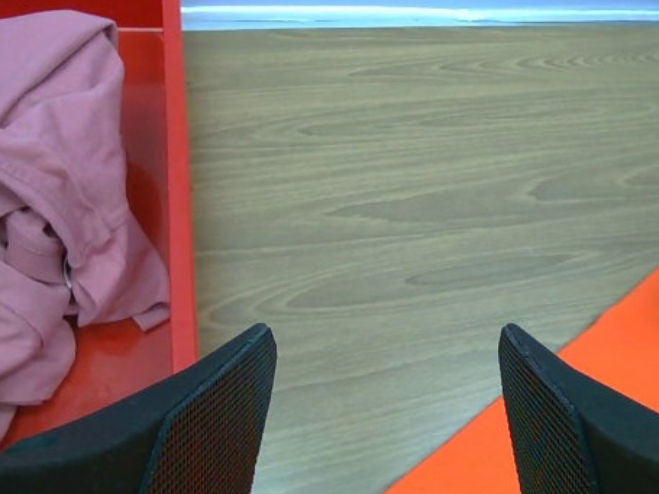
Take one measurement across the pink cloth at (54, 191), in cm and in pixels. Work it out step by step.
True size ≈ 25.3 cm
Edges: (54, 12), (54, 390)
Size in pixels = 390 - 12 = 378 px
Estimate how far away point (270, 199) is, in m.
0.472
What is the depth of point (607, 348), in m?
0.454
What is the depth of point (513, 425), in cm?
13.2
